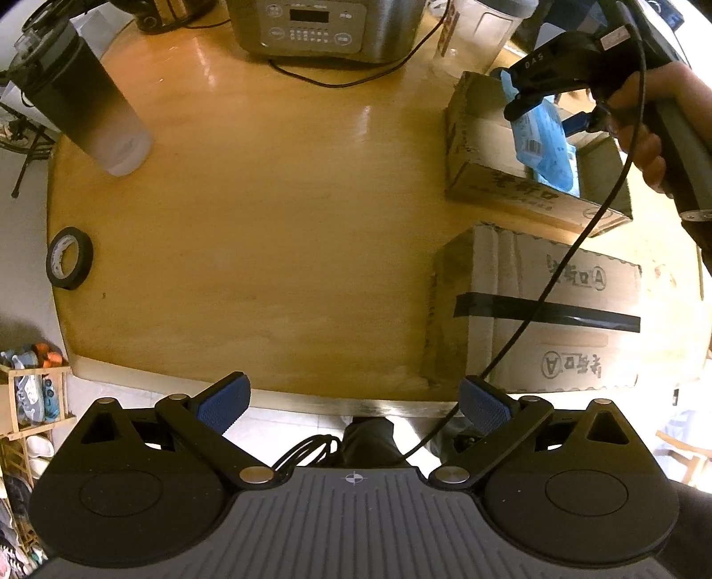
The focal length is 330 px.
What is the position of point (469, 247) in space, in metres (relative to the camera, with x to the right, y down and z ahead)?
(0.090, -0.042, 0.244)

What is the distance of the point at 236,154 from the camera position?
31.7 cm

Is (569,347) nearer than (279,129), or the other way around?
(569,347)

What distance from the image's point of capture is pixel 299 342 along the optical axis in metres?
0.304

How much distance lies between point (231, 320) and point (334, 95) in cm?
27.8

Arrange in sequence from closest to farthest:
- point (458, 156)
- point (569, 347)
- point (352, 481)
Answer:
point (352, 481) < point (569, 347) < point (458, 156)

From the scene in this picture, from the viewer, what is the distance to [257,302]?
0.997ft

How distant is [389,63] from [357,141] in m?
0.140

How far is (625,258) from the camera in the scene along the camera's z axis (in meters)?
0.353

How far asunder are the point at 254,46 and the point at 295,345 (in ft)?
1.100

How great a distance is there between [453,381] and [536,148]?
8.49 inches

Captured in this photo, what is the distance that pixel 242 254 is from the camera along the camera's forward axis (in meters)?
0.307

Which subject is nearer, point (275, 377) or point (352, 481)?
point (352, 481)

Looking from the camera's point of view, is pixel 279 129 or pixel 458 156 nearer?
pixel 458 156

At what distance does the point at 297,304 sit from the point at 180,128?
0.842 feet

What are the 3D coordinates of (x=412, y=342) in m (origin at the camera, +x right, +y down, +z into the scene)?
(0.057, 0.039, 0.313)

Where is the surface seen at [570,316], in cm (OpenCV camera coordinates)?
(18.6, 1.2, 24.0)

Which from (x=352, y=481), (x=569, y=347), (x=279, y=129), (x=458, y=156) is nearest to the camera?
(x=352, y=481)

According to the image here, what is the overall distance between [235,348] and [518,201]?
0.320 metres

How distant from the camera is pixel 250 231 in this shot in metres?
0.310

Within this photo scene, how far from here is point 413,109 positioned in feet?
1.120

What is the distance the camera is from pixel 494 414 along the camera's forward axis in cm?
10.2

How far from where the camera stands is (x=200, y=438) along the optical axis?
0.070 meters
